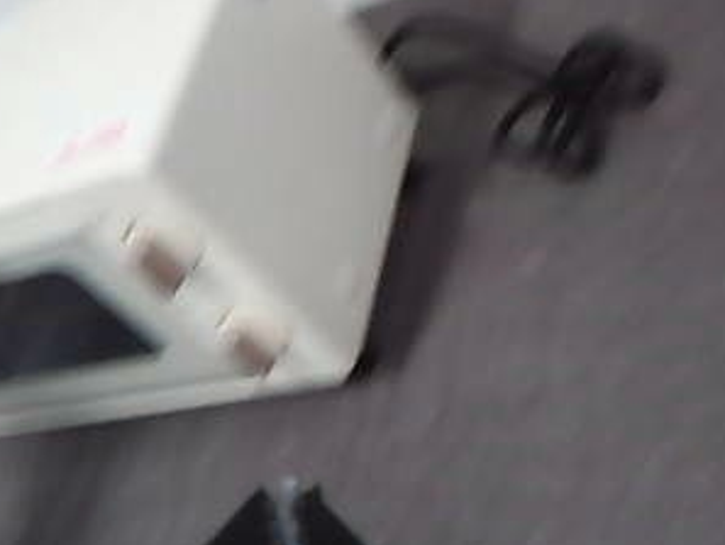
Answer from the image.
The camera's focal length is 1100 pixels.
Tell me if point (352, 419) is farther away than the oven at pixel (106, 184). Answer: yes
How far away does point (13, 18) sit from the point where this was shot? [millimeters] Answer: roughly 690 mm
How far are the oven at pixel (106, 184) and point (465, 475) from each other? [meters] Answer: roughly 0.222 m
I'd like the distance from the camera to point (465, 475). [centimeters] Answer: roughly 54.1 cm
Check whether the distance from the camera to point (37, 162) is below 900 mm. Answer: yes
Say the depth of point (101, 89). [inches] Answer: roughly 21.3 in
